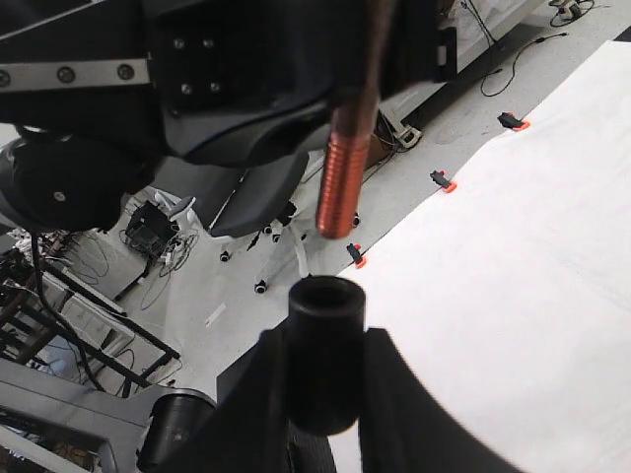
Query: The copper bolt @ <343, 186>: more than 0.048m from the lens or not?
Result: yes
Query: The black sleeve @ <325, 378>: more than 0.2m from the lens or not?
Result: no
Query: The surface at <223, 425>: more than 0.05m from the lens or not?
Result: yes
Query: The surface at <232, 423>: more than 0.057m from the lens or not?
Result: yes
Query: The surface at <347, 299>: more than 0.049m from the lens or not?
Result: yes
Query: The surface at <561, 415>: more than 0.2m from the lens or not?
Result: yes
Query: How distant is the surface at <133, 219> from the copper bolt @ <343, 186>?
Result: 4.108m
Query: Distance from camera: which is greater, the surface at <519, 426> or the surface at <150, 371>?
Result: the surface at <150, 371>
